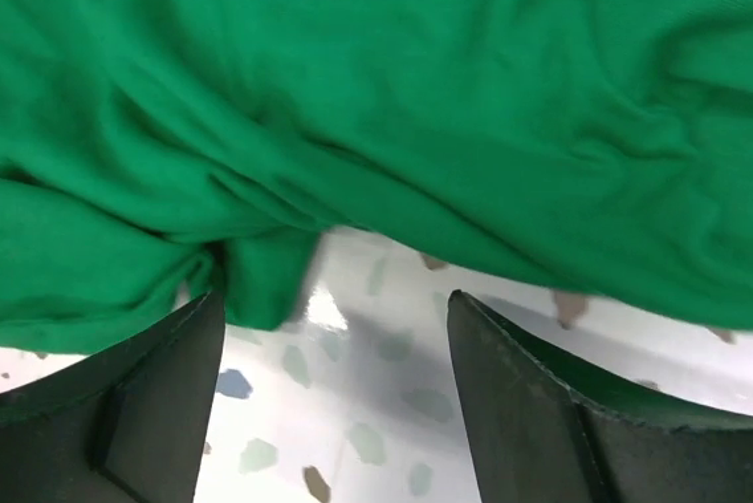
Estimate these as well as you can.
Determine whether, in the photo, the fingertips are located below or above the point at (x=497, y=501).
above
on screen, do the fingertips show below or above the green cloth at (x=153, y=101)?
below
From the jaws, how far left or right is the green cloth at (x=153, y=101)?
5.4 centimetres to the left
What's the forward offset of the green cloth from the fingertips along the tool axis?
4.9 centimetres
